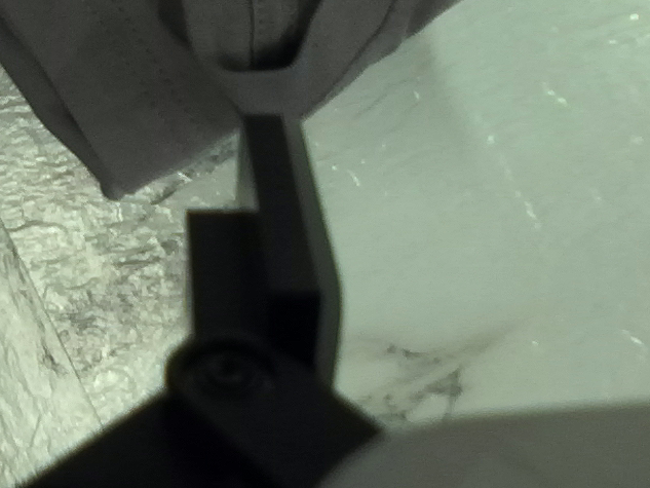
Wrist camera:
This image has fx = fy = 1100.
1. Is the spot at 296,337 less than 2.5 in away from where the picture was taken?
no
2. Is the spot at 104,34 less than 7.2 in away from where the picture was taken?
no
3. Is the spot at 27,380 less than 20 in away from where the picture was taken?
yes
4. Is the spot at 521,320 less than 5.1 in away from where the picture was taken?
no
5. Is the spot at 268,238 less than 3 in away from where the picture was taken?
no
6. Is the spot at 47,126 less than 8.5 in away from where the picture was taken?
no
